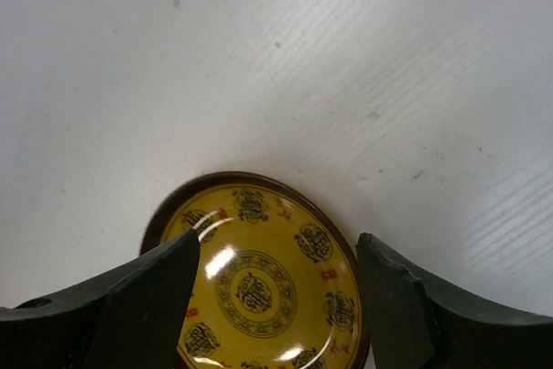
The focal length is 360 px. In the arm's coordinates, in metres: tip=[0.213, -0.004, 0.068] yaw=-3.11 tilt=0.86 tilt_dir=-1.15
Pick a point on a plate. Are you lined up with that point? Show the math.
Plate: pixel (275, 342)
Where the gripper would land if lowered straight down: (314, 225)
Offset right in the picture ≈ -0.026 m
Offset up in the picture ≈ -0.074 m
Picture right, in the arm's axes = (cos(yaw), sin(yaw)) = (cos(-3.11), sin(-3.11)) = (-1.000, -0.032)
Picture up, in the arm's axes = (-sin(yaw), cos(yaw)) = (0.032, -1.000)
Move = offset right * picture right + offset up * picture up = -0.026 * (-1.000, -0.032) + (-0.074) * (0.032, -1.000) = (0.024, 0.075) m
Target = tip + move = (0.213, -0.004) + (0.024, 0.075) = (0.237, 0.071) m
Length of the move = sqrt(0.024^2 + 0.075^2) = 0.079 m
Lined up (within 0.02 m)? 0.079 >= 0.02, so no
